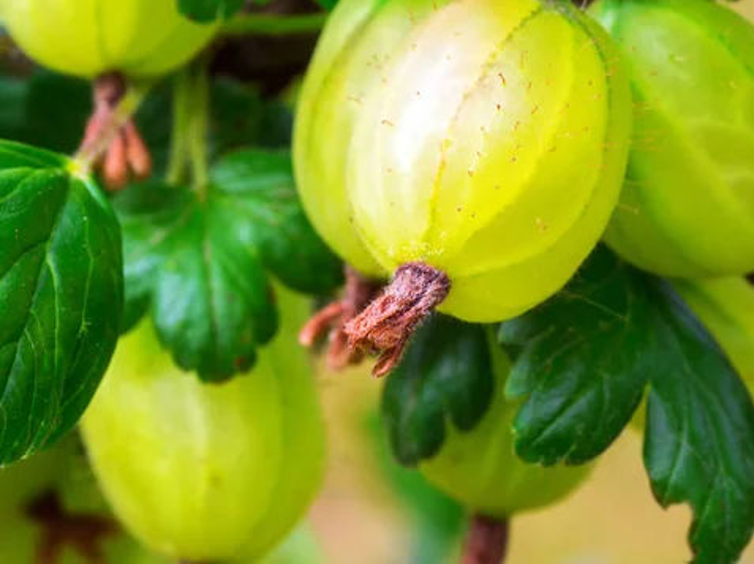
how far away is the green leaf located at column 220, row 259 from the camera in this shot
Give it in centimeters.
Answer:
14.3 cm
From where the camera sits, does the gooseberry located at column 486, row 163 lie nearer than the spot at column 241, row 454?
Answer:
yes
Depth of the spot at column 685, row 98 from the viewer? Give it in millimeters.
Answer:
120 mm
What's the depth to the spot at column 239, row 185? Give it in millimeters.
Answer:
148 mm
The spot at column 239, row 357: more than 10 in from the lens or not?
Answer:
no
